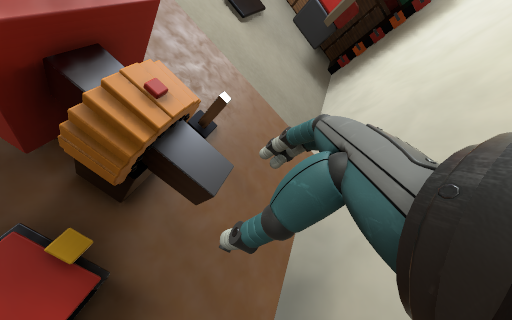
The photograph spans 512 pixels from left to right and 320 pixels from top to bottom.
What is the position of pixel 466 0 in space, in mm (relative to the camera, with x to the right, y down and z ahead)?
(2403, -1821, 2160)

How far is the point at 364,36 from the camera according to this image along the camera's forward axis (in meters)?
3.75

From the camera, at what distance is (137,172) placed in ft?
0.75

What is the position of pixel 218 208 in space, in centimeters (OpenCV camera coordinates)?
(-8.5, 11.0, 43.0)

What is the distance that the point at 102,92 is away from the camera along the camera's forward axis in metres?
0.16

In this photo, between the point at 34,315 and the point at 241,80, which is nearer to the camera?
the point at 34,315

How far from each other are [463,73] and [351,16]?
273.8 centimetres

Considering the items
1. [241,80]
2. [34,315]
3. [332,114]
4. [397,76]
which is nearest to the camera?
[34,315]

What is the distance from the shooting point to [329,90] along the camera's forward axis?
3.49m

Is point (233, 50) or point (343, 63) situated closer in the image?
point (233, 50)

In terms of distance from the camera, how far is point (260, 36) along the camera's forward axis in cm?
266.4

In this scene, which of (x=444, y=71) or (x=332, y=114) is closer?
(x=444, y=71)

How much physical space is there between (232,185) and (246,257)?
16.8cm

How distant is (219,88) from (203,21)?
1.90m

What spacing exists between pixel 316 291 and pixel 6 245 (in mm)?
1287

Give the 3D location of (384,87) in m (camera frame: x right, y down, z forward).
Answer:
(1.454, -0.820, 2.141)

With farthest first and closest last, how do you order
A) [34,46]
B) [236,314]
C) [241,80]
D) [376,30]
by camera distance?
[376,30], [241,80], [236,314], [34,46]

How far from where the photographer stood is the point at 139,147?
0.581ft

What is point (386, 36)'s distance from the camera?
10.762 ft

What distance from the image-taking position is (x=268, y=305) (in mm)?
421

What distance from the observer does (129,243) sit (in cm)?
30.9

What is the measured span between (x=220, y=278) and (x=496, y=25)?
2688 mm

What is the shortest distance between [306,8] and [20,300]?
15.303 ft
